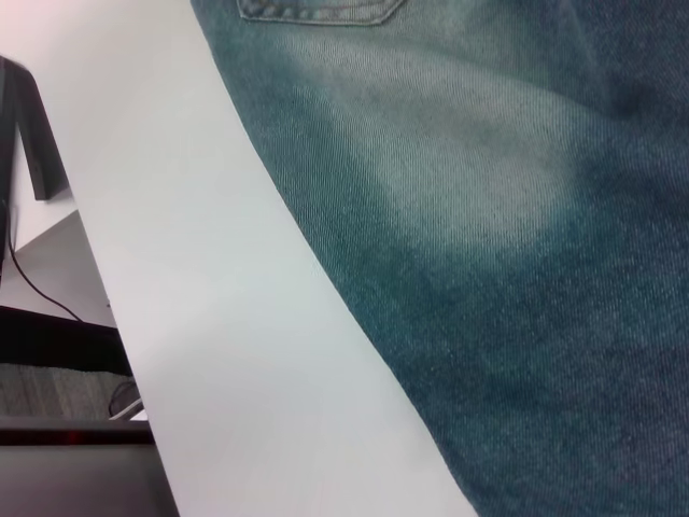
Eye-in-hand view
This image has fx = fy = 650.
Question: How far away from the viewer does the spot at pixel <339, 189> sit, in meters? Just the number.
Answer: 0.266

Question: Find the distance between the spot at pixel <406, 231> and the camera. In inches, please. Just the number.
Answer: 9.8

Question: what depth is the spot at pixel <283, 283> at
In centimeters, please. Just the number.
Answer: 27.8

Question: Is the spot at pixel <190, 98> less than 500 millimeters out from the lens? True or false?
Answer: True.

